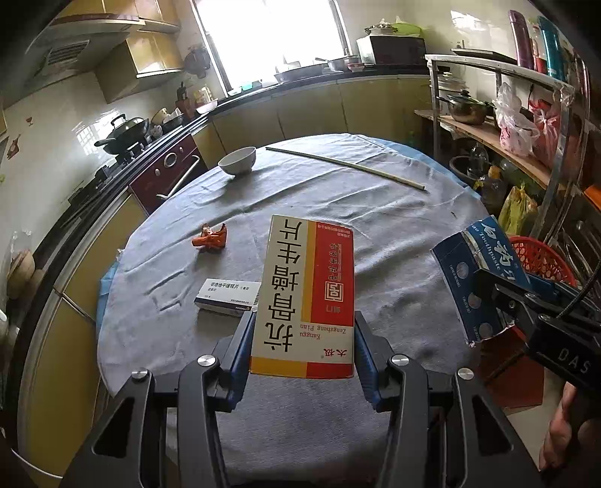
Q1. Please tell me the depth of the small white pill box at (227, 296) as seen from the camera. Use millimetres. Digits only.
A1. 298

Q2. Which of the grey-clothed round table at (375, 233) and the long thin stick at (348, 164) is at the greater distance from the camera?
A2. long thin stick

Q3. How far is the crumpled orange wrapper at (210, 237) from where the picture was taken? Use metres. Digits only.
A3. 0.392

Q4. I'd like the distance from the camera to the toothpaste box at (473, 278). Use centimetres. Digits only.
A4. 11.8

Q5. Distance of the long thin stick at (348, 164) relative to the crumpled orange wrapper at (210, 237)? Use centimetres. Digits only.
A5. 34.0

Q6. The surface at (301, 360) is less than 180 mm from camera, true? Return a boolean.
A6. true

